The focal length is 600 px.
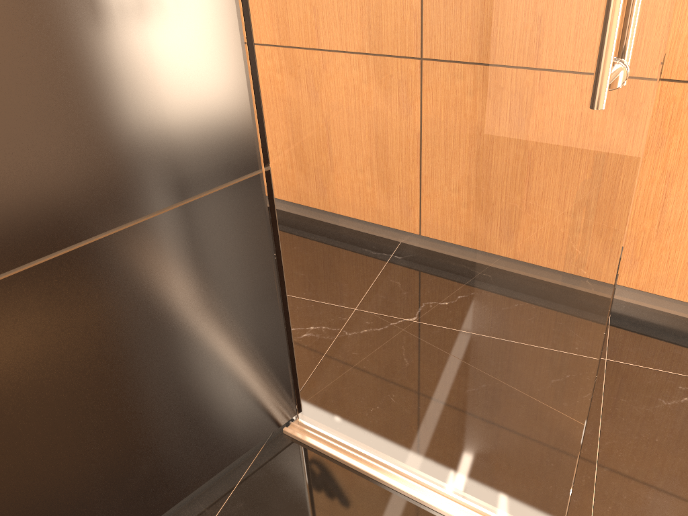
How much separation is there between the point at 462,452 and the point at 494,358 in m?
0.36

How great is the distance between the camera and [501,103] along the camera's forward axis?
1.08 meters

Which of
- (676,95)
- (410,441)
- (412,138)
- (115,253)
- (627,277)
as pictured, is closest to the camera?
(412,138)

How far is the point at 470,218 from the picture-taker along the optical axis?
1.24 m

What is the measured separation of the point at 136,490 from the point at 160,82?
1.06 metres

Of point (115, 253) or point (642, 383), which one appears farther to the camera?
point (642, 383)

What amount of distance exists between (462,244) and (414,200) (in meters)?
0.14

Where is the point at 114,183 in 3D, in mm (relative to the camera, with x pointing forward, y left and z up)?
(1257, 484, 158)

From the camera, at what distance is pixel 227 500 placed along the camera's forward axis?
1782mm

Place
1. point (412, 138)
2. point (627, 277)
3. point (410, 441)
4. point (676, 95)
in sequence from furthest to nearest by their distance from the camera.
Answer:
point (627, 277) → point (676, 95) → point (410, 441) → point (412, 138)

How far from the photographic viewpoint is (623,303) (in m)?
2.49

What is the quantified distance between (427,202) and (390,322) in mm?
374

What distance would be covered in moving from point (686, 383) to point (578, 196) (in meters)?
1.37

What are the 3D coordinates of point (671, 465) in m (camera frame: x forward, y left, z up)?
(1.79, -0.99, -0.63)

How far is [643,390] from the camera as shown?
6.77ft

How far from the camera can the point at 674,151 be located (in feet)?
6.82

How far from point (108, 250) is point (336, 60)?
25.1 inches

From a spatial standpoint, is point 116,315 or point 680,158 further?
point 680,158

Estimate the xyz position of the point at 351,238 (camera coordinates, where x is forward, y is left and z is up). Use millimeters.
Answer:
(1459, -17, 49)

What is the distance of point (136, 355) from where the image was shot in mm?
1444

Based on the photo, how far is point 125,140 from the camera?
1.24m

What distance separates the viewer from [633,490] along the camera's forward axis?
1.73m

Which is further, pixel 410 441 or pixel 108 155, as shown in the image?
pixel 410 441
